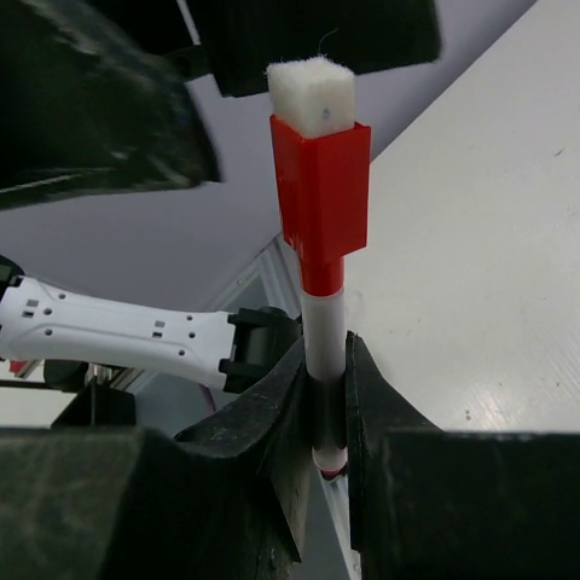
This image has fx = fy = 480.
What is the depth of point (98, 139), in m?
0.07
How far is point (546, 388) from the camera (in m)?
0.40
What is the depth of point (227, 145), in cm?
63.3
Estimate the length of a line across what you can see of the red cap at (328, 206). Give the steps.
Real span ≈ 1.5 cm
Edge pixels: (279, 206), (366, 206)
Span in pixels = 366 − 279 = 87 px
